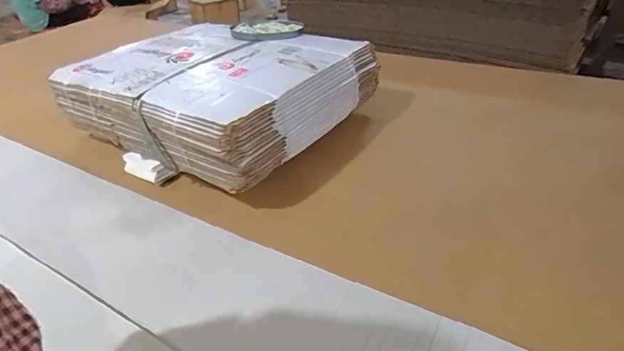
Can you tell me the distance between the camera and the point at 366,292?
1.630ft

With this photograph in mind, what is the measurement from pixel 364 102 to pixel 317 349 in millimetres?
599

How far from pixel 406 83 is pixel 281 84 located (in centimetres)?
52.5

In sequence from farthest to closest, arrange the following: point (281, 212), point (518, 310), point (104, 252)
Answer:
point (281, 212) → point (518, 310) → point (104, 252)

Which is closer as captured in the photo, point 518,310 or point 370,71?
point 370,71

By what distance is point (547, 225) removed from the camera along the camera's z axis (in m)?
0.857

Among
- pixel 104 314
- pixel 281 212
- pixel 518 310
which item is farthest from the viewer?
pixel 281 212

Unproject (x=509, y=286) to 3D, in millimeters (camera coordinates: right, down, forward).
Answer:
(444, 249, 916)

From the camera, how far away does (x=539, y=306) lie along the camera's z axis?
0.911m

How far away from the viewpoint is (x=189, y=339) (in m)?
0.464

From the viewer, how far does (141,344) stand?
1.443ft

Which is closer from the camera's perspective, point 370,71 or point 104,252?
point 104,252

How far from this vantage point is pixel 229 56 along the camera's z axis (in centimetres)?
80.3

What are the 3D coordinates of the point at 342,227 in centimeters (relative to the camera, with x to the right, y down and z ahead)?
(7.8, 13.4, 104.8)

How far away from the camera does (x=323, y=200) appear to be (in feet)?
3.429

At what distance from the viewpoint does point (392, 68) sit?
1123 mm

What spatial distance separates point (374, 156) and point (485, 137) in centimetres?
24.0

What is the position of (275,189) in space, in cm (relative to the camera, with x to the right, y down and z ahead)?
(-6.4, 2.4, 70.7)

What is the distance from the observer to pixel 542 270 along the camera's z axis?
904 mm

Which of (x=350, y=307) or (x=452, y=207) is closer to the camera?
(x=350, y=307)

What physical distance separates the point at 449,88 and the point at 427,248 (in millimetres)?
409

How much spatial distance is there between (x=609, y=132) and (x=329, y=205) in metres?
0.605

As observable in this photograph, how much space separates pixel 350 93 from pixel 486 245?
471 millimetres
